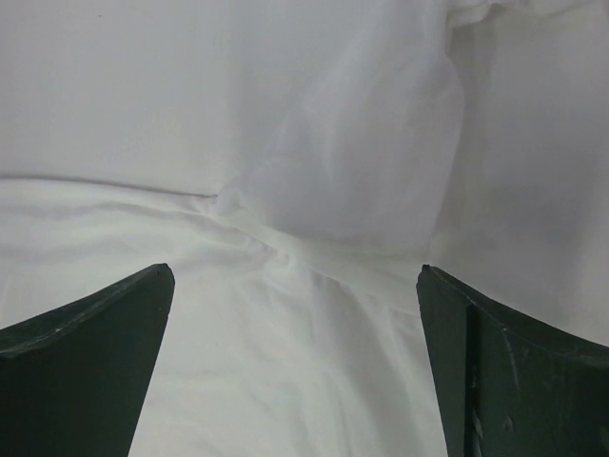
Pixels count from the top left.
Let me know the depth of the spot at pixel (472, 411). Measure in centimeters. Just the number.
9.5

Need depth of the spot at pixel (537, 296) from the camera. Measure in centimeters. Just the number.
15.3

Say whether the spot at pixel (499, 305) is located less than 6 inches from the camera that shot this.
Yes.

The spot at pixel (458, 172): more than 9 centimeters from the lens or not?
Yes.

